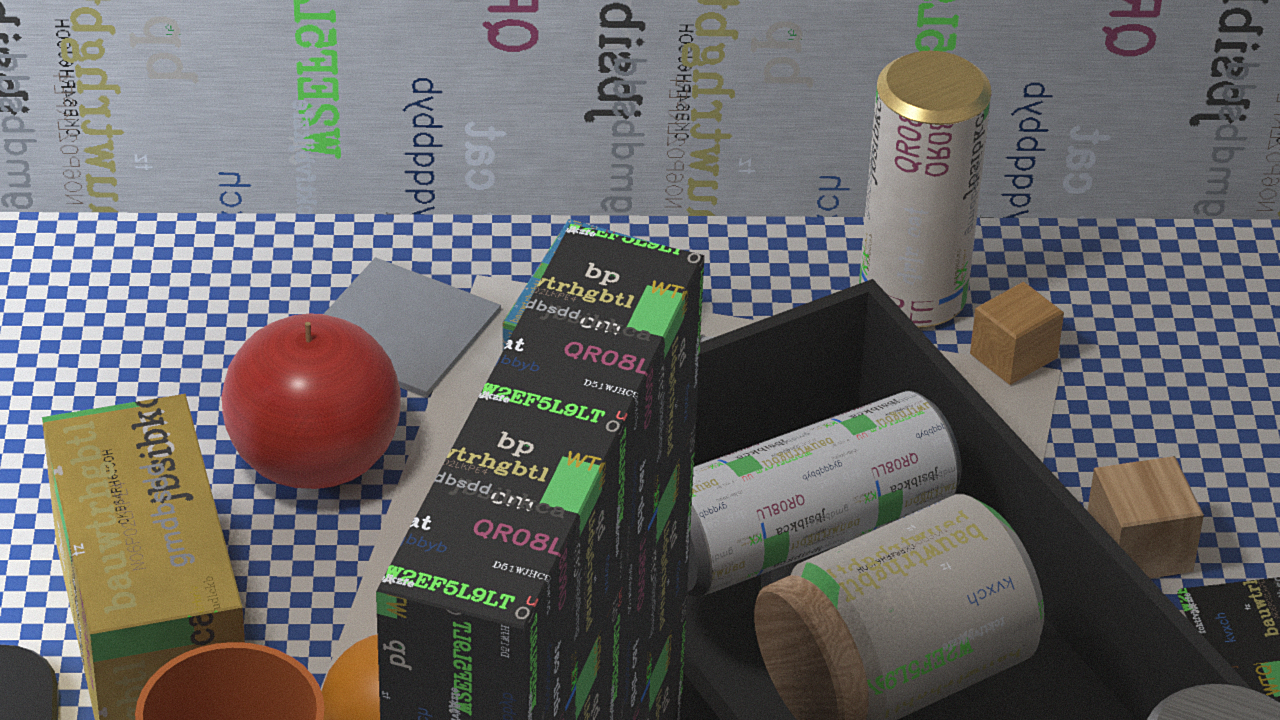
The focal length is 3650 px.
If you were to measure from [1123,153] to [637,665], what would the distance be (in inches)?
30.84

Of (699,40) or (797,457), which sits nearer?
(797,457)

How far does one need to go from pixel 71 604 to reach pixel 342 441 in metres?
0.14

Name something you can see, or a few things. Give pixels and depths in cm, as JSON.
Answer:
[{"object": "can", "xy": [817, 489], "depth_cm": 155.6}, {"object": "box", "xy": [137, 544], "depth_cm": 153.0}]

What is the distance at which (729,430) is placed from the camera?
1677mm

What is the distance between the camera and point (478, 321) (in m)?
1.75

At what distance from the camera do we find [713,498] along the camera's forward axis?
1541 mm

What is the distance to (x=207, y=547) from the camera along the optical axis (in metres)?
1.53

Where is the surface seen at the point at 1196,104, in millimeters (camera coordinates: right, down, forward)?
(314, -144, 2060)

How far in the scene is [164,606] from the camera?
4.936 ft

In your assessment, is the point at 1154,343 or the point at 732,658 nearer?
the point at 732,658

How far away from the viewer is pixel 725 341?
1.64 meters

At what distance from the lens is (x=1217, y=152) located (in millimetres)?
2084

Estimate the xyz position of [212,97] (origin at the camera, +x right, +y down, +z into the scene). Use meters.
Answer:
(-0.239, -0.147, 2.040)

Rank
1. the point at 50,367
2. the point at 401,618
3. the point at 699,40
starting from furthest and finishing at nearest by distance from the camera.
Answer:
the point at 699,40
the point at 50,367
the point at 401,618

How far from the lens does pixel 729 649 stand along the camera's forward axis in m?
1.60

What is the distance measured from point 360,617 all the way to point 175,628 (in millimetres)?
127

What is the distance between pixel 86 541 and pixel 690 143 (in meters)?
0.63
